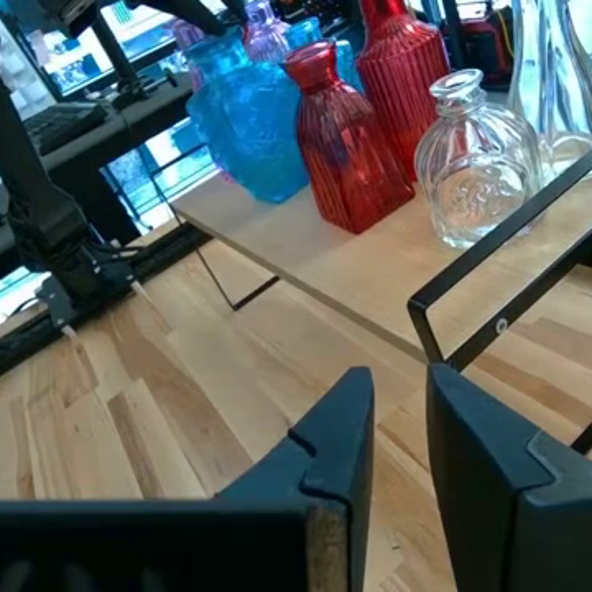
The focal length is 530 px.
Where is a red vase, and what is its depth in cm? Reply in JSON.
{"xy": [360, 186], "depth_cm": 33.9}
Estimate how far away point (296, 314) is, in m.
0.573
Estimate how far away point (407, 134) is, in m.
0.348
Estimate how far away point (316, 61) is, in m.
0.305
